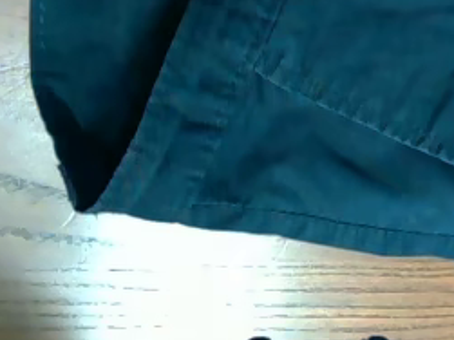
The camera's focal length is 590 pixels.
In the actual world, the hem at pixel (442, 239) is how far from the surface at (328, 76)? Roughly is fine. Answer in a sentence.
From the hem at pixel (442, 239) to the surface at (328, 76) it is 8 cm.
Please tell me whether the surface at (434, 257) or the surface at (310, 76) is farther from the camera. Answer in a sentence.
Ranking the surface at (434, 257) and the surface at (310, 76) by depth, the farther comes out as the surface at (434, 257).
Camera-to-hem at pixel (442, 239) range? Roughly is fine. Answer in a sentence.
The hem at pixel (442, 239) sits 21 cm from the camera.
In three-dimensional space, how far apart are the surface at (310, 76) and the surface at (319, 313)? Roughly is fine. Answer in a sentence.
The real-world distance between the surface at (310, 76) and the surface at (319, 313) is approximately 10 cm.
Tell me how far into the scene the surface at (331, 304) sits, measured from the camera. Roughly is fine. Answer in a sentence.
The surface at (331, 304) is at a depth of 23 cm.
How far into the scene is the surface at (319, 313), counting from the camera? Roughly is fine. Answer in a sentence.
The estimated depth of the surface at (319, 313) from the camera is 23 cm.
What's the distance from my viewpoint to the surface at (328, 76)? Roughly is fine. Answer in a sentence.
The camera sees the surface at (328, 76) at a depth of 17 cm.
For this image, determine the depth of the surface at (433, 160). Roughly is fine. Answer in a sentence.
The distance from the camera to the surface at (433, 160) comes out to 19 cm.
